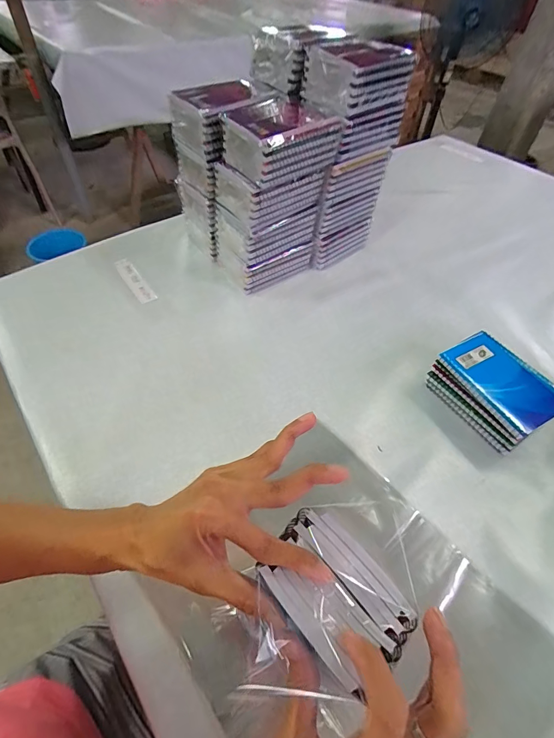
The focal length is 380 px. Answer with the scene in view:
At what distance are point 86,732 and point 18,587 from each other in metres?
0.825

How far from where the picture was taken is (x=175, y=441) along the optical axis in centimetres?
44.9

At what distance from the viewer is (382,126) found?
0.560 metres

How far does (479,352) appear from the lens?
0.480 meters

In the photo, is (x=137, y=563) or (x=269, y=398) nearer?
(x=137, y=563)

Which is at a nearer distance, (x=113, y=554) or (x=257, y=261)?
(x=113, y=554)

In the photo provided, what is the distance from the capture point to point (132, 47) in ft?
6.297

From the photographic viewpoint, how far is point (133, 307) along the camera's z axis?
1.946 feet

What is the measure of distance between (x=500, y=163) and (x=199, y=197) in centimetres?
92.7

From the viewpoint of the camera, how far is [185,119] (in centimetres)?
52.1

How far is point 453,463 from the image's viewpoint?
0.443 meters

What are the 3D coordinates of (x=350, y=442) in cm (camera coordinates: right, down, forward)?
(8.9, 8.9, 45.4)

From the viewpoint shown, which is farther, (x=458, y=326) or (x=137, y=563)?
(x=458, y=326)

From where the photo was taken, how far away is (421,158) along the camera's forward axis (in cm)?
106.2

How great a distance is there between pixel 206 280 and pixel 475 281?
0.482 meters

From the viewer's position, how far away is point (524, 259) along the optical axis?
0.736 m

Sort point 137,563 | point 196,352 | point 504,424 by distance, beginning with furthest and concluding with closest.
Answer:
1. point 196,352
2. point 504,424
3. point 137,563

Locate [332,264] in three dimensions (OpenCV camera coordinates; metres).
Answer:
(0.102, -0.190, 0.682)

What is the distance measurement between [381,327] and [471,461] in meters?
0.236

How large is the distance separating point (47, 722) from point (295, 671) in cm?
30.3

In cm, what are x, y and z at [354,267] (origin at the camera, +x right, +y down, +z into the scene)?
(14.1, -18.4, 67.9)

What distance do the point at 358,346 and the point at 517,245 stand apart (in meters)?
0.474

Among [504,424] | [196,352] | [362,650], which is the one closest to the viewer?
[362,650]
